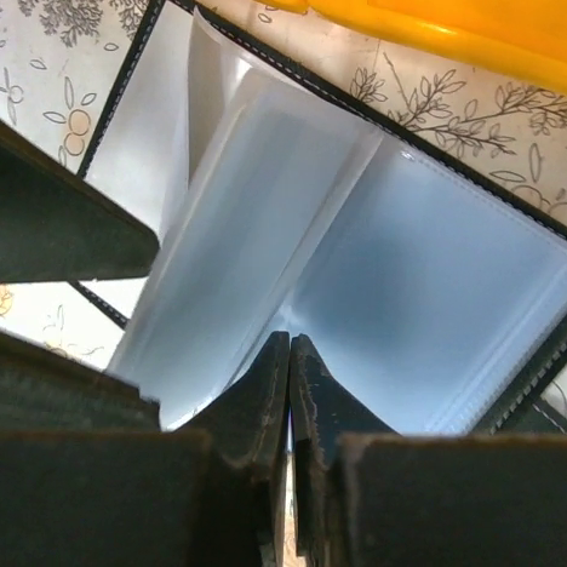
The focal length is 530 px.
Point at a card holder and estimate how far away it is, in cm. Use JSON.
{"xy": [343, 240], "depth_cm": 14.8}
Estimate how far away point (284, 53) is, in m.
0.16
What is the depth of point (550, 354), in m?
0.14
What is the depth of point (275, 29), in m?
0.16
